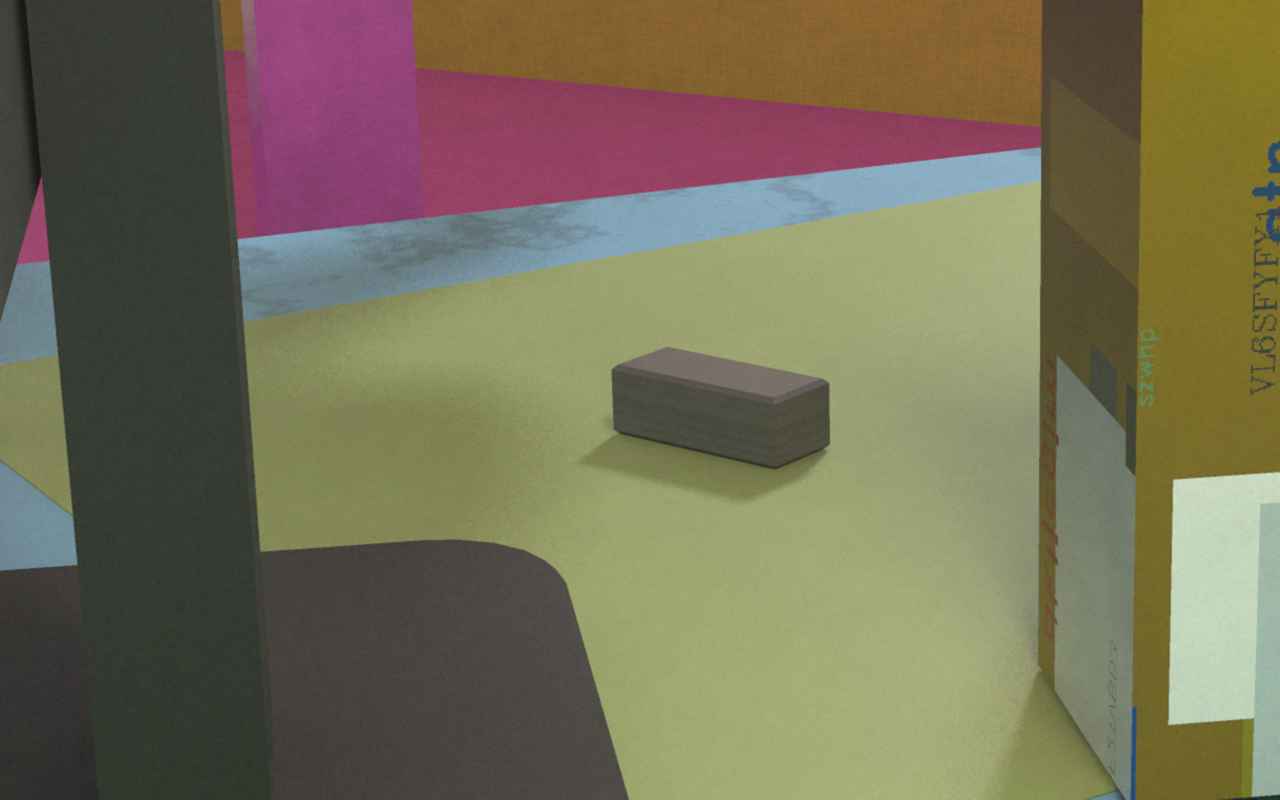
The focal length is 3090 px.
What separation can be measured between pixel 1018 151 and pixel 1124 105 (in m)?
0.48

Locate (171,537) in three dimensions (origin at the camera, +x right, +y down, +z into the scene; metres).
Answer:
(-0.067, 0.020, 0.441)

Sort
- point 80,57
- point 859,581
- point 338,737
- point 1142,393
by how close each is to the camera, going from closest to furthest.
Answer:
1. point 80,57
2. point 1142,393
3. point 338,737
4. point 859,581

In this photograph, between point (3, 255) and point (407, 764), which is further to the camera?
point (407, 764)

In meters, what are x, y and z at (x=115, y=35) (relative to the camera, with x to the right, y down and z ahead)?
(-0.071, -0.050, 0.420)

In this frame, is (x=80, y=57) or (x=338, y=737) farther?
(x=338, y=737)

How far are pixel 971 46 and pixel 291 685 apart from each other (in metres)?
3.77

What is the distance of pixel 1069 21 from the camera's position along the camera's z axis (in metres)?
0.49

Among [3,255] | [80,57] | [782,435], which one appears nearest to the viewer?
[3,255]

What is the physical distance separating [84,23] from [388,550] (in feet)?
0.61

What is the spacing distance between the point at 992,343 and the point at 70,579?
257mm

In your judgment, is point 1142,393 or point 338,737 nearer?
point 1142,393

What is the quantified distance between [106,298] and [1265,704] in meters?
0.19

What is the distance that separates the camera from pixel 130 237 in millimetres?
428

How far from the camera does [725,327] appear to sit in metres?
0.76

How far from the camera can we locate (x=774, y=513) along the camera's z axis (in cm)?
62.8

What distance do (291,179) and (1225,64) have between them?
3.13 m

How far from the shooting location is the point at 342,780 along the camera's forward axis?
0.48 m

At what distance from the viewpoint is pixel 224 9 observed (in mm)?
4921

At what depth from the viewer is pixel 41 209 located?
3917 mm

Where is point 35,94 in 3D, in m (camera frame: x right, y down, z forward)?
(-0.082, -0.042, 0.421)

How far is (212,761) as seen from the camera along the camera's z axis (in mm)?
452

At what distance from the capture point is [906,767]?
0.51m
